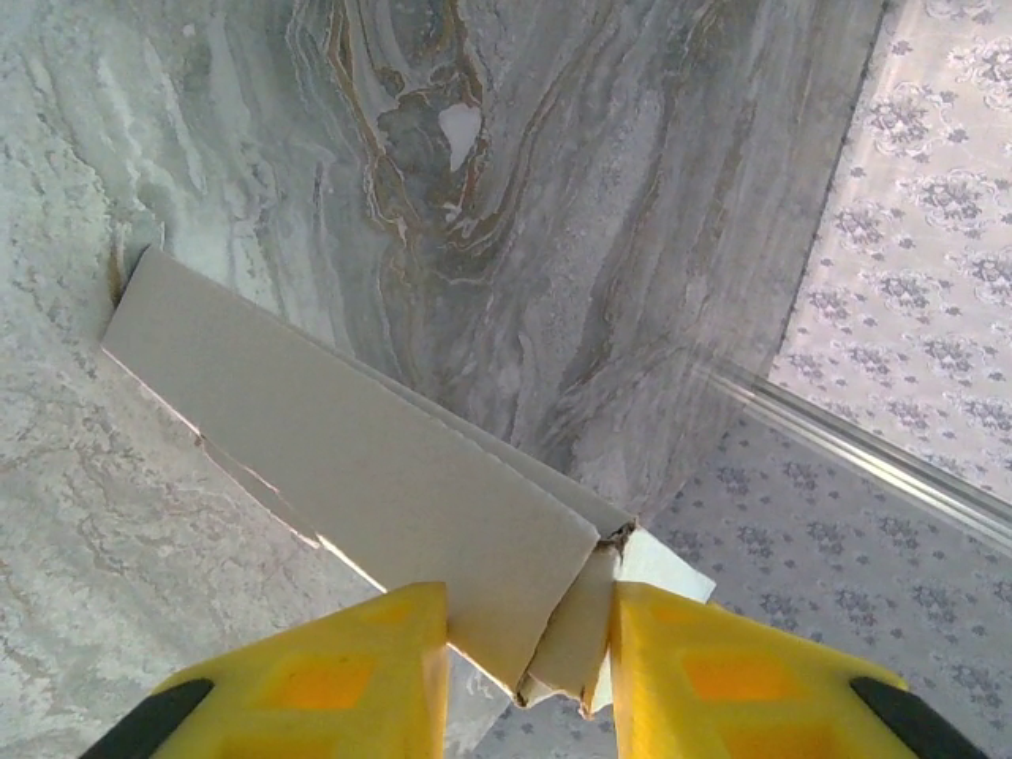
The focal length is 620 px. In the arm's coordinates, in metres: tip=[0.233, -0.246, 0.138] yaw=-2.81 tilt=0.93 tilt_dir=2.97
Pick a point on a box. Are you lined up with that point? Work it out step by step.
Box: pixel (364, 459)
Going straight down, the gripper lands at: (367, 483)
Gap right in the image ≈ 0.002 m
Gap up in the image ≈ 0.005 m
Image right, in the arm's axes = (cos(yaw), sin(yaw)) = (cos(-2.81), sin(-2.81)) = (-0.946, -0.326)
Image up, in the arm's axes = (-sin(yaw), cos(yaw)) = (0.326, -0.946)
Move = gap right × image right + gap up × image up = 0.002 × (-0.946, -0.326) + 0.005 × (0.326, -0.946) = (0.000, -0.005) m
Goal = tip + move = (0.233, -0.246) + (0.000, -0.005) = (0.233, -0.251) m
Length of the move = √(0.000² + (-0.005)²) = 0.005 m
Lined up (within 0.02 m)? 0.005 < 0.02, so yes
